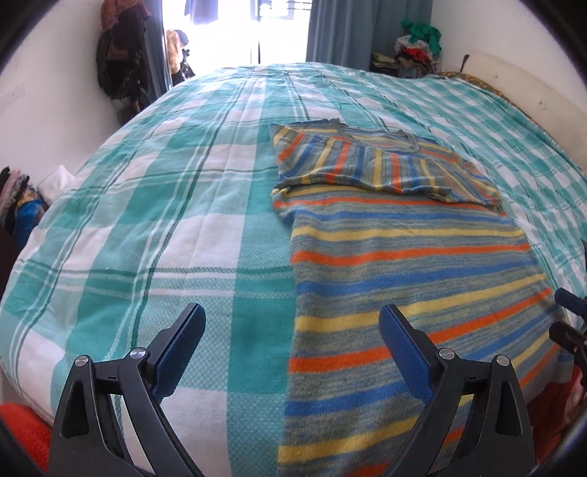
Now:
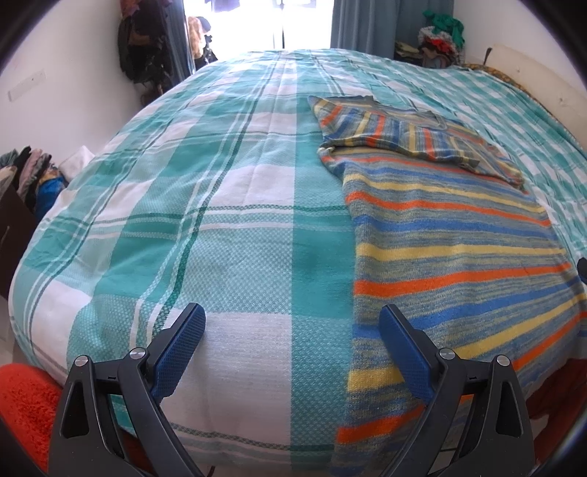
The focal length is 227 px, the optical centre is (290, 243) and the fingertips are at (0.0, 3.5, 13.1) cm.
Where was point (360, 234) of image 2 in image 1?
[300, 305]
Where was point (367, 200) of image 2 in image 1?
[312, 262]
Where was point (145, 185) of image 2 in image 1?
[105, 233]
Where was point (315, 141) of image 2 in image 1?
[271, 179]
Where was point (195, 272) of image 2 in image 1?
[146, 340]
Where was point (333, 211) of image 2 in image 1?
[278, 274]
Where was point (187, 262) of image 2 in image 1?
[138, 329]
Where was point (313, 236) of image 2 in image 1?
[254, 305]
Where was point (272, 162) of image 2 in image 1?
[223, 210]
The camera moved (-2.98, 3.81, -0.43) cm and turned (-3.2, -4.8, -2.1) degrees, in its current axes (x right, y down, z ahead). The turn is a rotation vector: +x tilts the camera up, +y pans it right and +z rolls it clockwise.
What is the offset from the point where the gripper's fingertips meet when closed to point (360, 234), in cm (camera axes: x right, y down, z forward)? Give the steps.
In image 1: (300, 305)
Lens distortion: small
Corrected for the turn = (300, 305) rotated by (3.2, 4.8, 2.1) degrees = (317, 293)
Parallax in y = 293 − 234 = 59 px
Pixels from centre = 293 − 243 = 50 px
Depth = (focal length × move down − pixels from centre × move ahead) / parallax = (227 × 3.81 − 50 × (-0.43)) / 59 = (864.87 − (-21.5)) / 59 = 886.37 / 59 = 15.0 cm
Right of the camera ≈ 4.8 cm
Down from the camera ≈ -0.6 cm
Offset = (right, down, depth) − fingertips = (4.8, -0.6, 15.0) − (0.0, 3.5, 13.1) = (4.8, -4.1, 1.9) cm
If I closed now, would that point be between the fingertips? no
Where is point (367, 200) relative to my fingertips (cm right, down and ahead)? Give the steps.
In image 1: (312, 262)
Lens distortion: small
Corrected for the turn = (312, 262) rotated by (3.2, 4.8, 2.1) degrees = (331, 251)
Parallax in y = 251 − 200 = 51 px
Pixels from centre = 251 − 243 = 8 px
Depth = (focal length × move down − pixels from centre × move ahead) / parallax = (227 × 3.81 − 8 × (-0.43)) / 51 = (864.87 − (-3.44)) / 51 = 868.31 / 51 = 17.0 cm
Right of the camera ≈ 6.0 cm
Down from the camera ≈ -3.4 cm
Offset = (right, down, depth) − fingertips = (6.0, -3.4, 17.0) − (0.0, 3.5, 13.1) = (6.0, -6.9, 3.9) cm
If I closed now, would that point be between the fingertips? no
